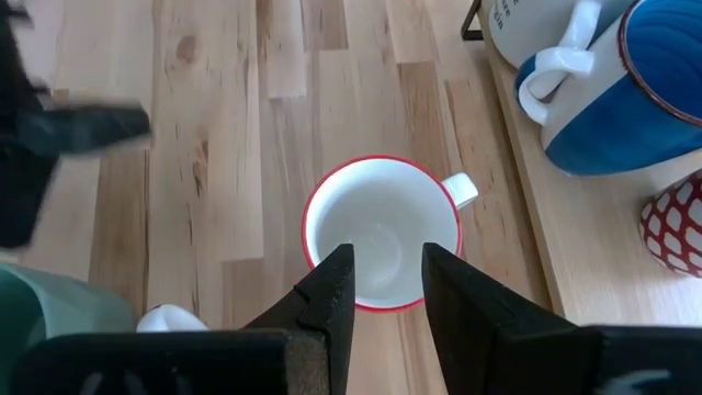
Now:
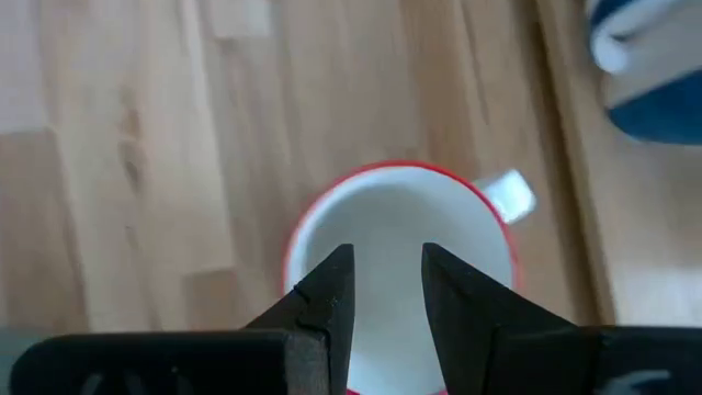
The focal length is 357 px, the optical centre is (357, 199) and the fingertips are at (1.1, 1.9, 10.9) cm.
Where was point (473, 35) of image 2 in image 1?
[453, 103]
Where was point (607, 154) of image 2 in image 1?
[548, 183]
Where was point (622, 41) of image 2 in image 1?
[544, 102]
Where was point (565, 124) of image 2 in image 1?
[517, 161]
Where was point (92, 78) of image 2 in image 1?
[181, 119]
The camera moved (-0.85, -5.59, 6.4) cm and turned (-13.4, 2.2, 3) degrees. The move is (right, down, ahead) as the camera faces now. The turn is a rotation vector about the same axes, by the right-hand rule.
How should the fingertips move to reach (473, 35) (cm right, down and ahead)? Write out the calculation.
In image 1: (453, 103)
Lens distortion: small
With the camera's turn undone = (453, 103) rotated by (13.4, -2.2, -3) degrees = (439, 2)
Disparity in x = 439 - 473 = -34 px
Pixels from centre = 439 - 357 = 82 px
Depth = (focal length * move right - pixels from centre * move ahead) / disparity = (357 * (-0.85) - 82 * 6.4) / (-34) = (-303.45 - 524.8) / (-34) = -828.25 / (-34) = 24.4 cm
Right of the camera = (x - centre x) * depth / focal length = (473 - 357) * 24.4 / 357 = 7.9 cm
Down from the camera = (y - centre y) * depth / focal length = (35 - 199) * 24.4 / 357 = -11.2 cm
Offset = (right, down, depth) - fingertips = (7.9, -11.2, 24.4) - (1.1, 1.9, 10.9) = (6.8, -13.1, 13.5) cm
Between the fingers? no
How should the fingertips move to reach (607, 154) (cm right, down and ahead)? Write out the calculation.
In image 1: (548, 183)
Lens distortion: small
With the camera's turn undone = (548, 183) rotated by (13.4, -2.2, -3) degrees = (535, 88)
Disparity in x = 535 - 607 = -72 px
Pixels from centre = 535 - 357 = 178 px
Depth = (focal length * move right - pixels from centre * move ahead) / disparity = (357 * (-0.85) - 178 * 6.4) / (-72) = (-303.45 - 1139.2) / (-72) = -1442.65 / (-72) = 20.0 cm
Right of the camera = (x - centre x) * depth / focal length = (607 - 357) * 20.0 / 357 = 14.0 cm
Down from the camera = (y - centre y) * depth / focal length = (154 - 199) * 20.0 / 357 = -2.5 cm
Offset = (right, down, depth) - fingertips = (14.0, -2.5, 20.0) - (1.1, 1.9, 10.9) = (12.9, -4.4, 9.1) cm
Between the fingers? no
